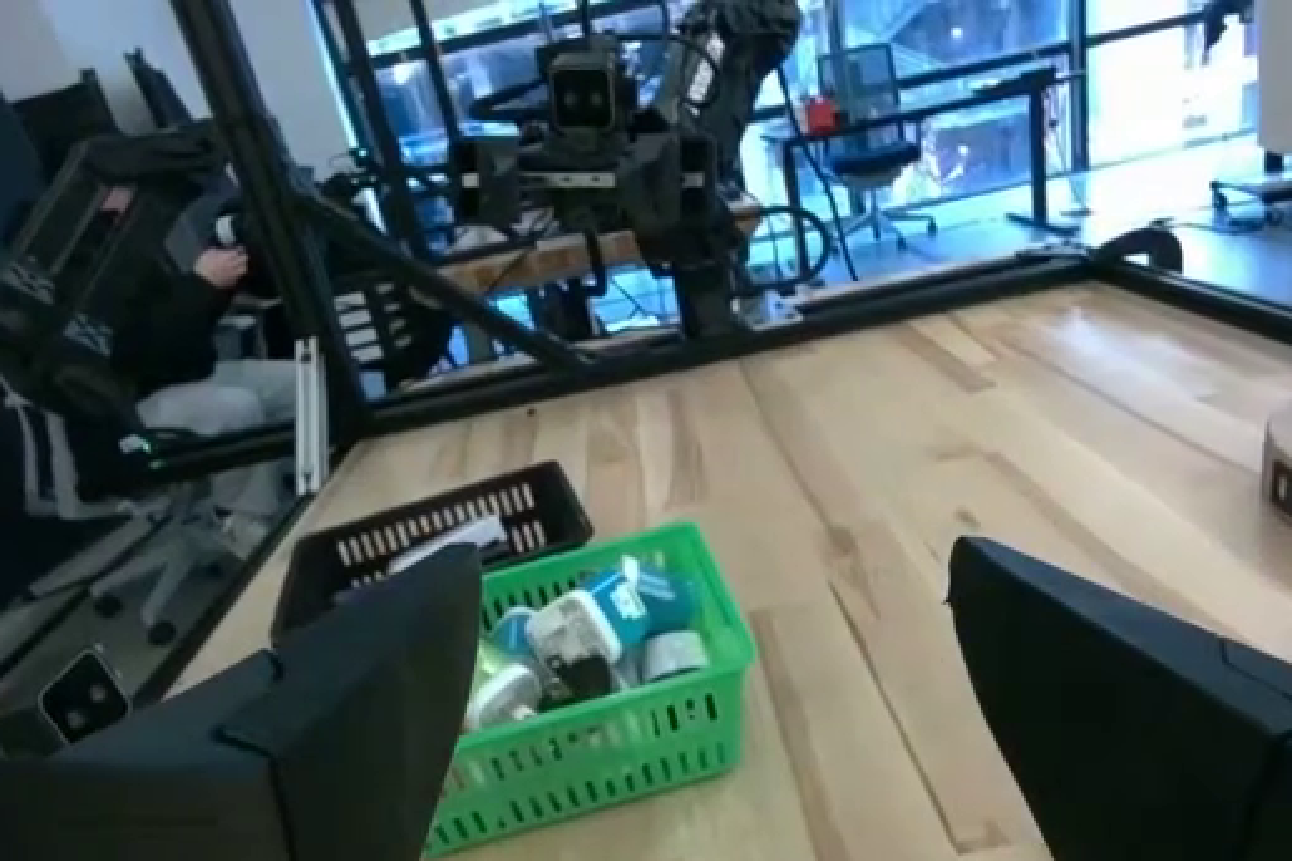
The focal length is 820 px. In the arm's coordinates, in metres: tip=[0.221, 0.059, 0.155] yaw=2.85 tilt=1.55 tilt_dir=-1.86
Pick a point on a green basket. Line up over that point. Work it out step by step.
Green basket: at (628, 744)
Going straight down, the gripper lands: below the image
Offset right in the image ≈ -0.057 m
Offset up in the image ≈ 0.137 m
Image right, in the arm's axes = (cos(yaw), sin(yaw)) = (cos(2.85), sin(2.85)) = (-0.958, 0.287)
Image up, in the arm's axes = (-sin(yaw), cos(yaw)) = (-0.287, -0.958)
Move = offset right × image right + offset up × image up = -0.057 × (-0.958, 0.287) + 0.137 × (-0.287, -0.958) = (0.015, -0.148) m
Goal = tip + move = (0.221, 0.059) + (0.015, -0.148) = (0.236, -0.089) m
Distance to move = √(0.015² + (-0.148)²) = 0.149 m
Lined up before the move (within 0.02 m)? 0.149 ≥ 0.02, so no
